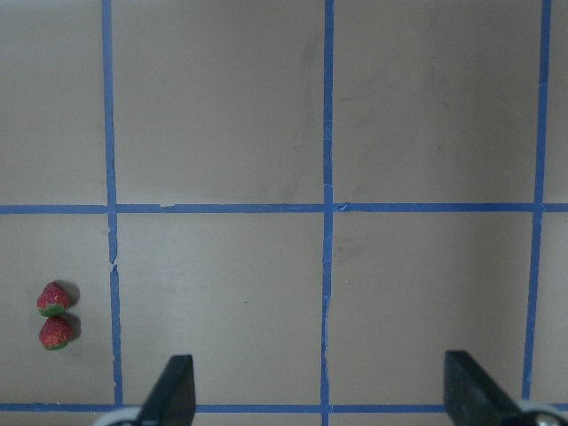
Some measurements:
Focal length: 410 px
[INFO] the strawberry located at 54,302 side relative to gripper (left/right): left
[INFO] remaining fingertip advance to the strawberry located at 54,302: 28 cm
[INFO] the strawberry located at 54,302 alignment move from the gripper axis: 27 cm left; 7 cm down
